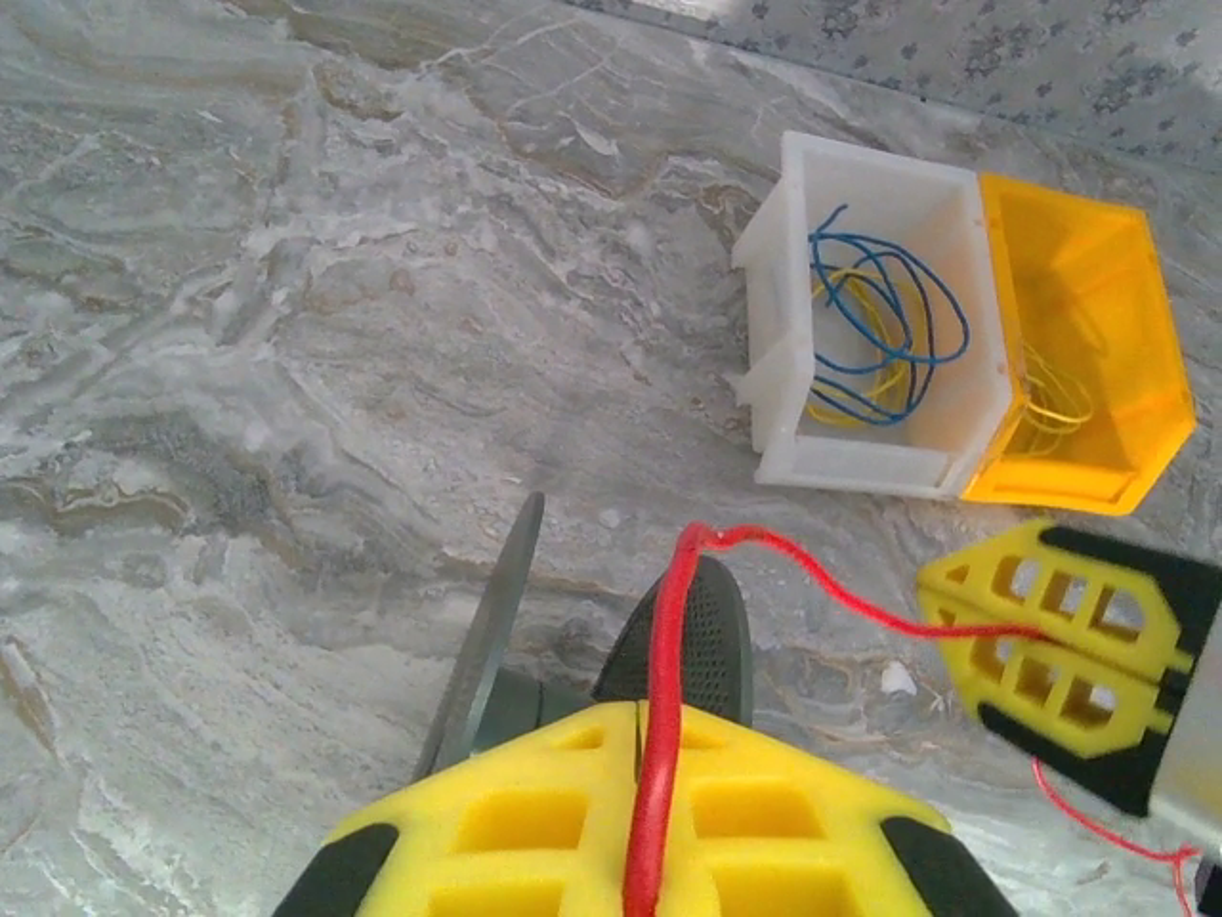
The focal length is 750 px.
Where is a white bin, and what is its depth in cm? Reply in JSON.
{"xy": [919, 205], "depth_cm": 42.8}
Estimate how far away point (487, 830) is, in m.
0.070
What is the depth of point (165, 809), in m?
0.306
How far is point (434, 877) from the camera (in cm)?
5.7
